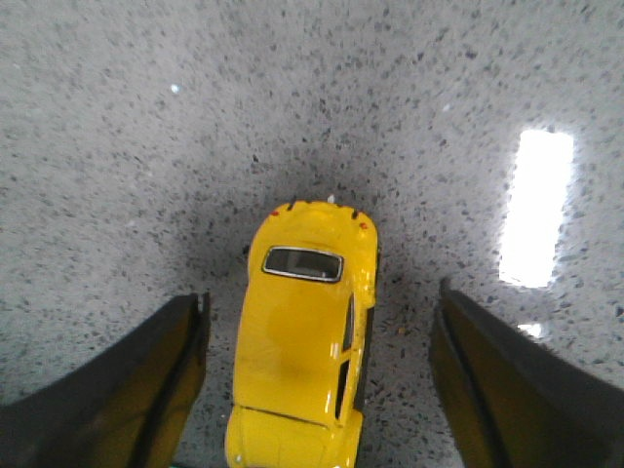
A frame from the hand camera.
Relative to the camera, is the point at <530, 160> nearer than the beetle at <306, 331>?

No.

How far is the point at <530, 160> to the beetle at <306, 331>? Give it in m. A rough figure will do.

Roughly 0.10 metres in a straight line.

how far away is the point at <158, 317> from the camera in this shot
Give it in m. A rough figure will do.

That's 0.10 metres.

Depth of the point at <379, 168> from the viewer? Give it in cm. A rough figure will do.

About 18 centimetres.

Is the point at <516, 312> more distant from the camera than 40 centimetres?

No.

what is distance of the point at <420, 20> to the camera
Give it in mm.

The depth is 182 millimetres.

